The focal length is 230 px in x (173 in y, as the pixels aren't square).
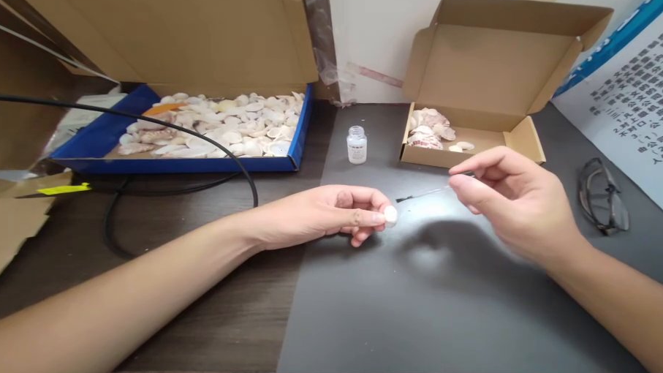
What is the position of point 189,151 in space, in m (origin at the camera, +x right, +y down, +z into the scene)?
(-0.179, -0.061, 0.336)

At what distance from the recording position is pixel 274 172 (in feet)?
1.037

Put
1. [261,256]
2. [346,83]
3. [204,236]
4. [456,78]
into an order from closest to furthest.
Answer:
[204,236]
[261,256]
[456,78]
[346,83]

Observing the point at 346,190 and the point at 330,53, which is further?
the point at 330,53

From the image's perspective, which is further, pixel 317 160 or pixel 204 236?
pixel 317 160

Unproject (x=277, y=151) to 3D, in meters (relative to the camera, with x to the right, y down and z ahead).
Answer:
(-0.068, -0.061, 0.318)

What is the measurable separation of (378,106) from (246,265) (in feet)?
1.181

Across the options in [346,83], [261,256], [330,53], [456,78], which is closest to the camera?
[261,256]

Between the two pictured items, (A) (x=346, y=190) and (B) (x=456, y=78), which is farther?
(B) (x=456, y=78)

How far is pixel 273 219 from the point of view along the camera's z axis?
0.632 ft

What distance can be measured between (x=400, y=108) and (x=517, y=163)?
0.288 metres

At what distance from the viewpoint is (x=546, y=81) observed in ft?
0.798

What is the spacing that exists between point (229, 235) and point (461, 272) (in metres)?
0.214

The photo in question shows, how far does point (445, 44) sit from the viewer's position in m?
0.257

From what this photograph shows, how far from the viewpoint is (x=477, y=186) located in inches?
5.35

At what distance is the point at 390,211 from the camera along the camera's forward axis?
7.86 inches

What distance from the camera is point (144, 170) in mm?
338

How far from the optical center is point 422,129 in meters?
0.300

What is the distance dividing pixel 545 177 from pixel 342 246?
0.635 feet

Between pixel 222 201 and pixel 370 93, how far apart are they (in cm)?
30.6

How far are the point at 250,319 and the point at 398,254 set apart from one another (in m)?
0.144

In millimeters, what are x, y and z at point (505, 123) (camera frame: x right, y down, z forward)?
(268, -130, 307)

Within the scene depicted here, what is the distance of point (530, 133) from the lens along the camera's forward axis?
0.874 ft
